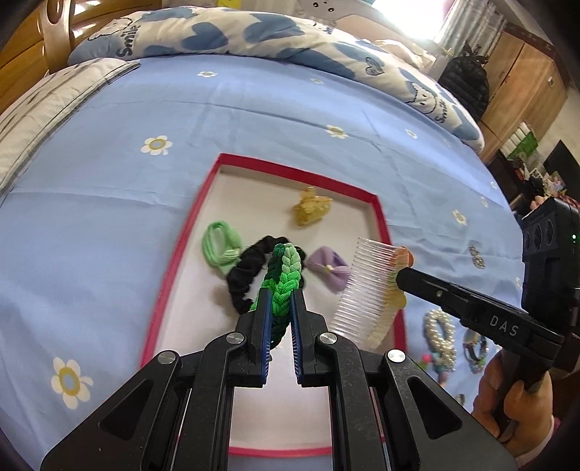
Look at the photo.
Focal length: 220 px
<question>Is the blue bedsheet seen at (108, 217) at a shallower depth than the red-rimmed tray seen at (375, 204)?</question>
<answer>Yes.</answer>
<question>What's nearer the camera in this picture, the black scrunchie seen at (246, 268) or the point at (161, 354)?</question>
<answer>The point at (161, 354) is nearer the lens.</answer>
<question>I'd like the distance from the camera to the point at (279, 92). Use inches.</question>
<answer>I'd say 17.0 inches.</answer>
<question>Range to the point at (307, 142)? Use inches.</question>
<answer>That's 13.5 inches.</answer>
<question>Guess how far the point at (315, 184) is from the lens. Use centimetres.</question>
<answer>Roughly 27.7 centimetres from the viewpoint.</answer>
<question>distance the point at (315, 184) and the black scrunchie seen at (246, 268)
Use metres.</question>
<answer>My estimate is 0.154 metres.</answer>
